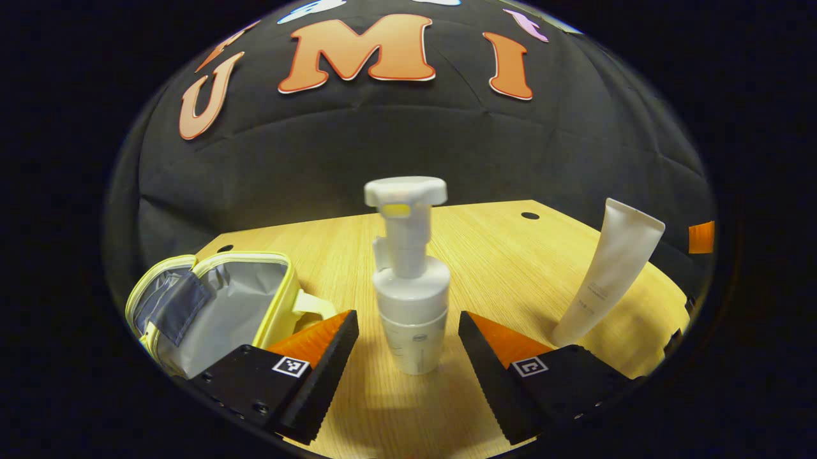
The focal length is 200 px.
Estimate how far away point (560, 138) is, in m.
0.483
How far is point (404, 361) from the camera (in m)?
0.138
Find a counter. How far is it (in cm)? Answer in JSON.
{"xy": [497, 261], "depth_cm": 32.8}
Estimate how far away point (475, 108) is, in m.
0.408
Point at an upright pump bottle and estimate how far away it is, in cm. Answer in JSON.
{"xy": [412, 299], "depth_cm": 9.8}
